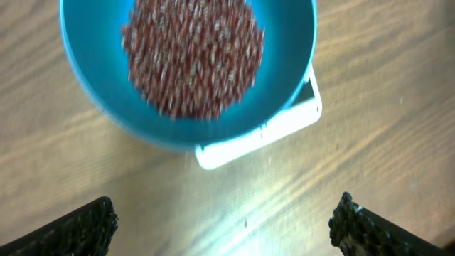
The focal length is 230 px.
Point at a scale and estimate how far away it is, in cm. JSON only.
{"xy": [301, 114], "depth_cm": 26.0}
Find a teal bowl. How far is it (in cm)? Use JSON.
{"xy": [92, 18], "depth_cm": 16.6}
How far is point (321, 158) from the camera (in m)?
0.285
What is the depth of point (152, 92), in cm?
19.8
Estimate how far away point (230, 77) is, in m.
0.204
